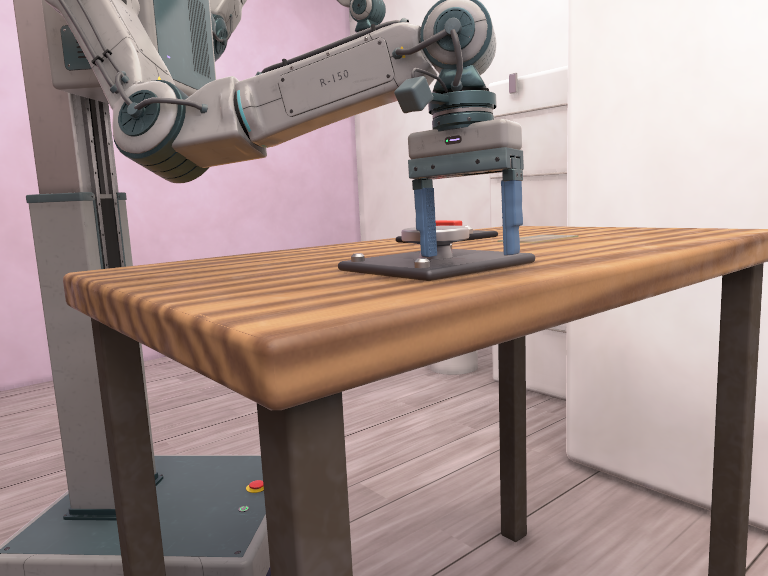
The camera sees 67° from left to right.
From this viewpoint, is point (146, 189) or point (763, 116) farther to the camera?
point (146, 189)

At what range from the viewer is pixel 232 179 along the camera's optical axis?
11.837ft

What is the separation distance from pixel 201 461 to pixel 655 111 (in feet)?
4.828

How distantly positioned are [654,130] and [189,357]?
57.23 inches

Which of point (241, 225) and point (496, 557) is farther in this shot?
point (241, 225)

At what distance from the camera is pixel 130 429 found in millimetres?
827

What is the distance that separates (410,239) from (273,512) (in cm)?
33.5

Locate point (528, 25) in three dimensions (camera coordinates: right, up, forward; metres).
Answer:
(0.743, 1.349, 2.967)

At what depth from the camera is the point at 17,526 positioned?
1.654 meters

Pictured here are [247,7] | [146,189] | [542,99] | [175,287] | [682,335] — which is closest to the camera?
[175,287]

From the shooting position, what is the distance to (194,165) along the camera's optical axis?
0.692m

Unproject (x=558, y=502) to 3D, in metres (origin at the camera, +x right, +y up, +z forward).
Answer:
(0.499, -0.613, 1.650)

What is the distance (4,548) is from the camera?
3.588 feet

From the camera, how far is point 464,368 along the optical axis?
2851mm

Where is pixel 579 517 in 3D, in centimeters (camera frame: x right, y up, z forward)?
(53.2, -62.4, 157.0)

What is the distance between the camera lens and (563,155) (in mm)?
2268

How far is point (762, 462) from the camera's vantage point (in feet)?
4.713

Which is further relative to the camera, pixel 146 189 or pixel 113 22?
pixel 146 189

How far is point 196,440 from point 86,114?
1436mm

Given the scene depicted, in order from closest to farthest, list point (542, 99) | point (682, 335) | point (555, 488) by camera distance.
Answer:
point (682, 335) → point (555, 488) → point (542, 99)

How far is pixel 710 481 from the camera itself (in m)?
1.540

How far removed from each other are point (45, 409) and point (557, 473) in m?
2.233

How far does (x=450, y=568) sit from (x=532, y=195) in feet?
5.052
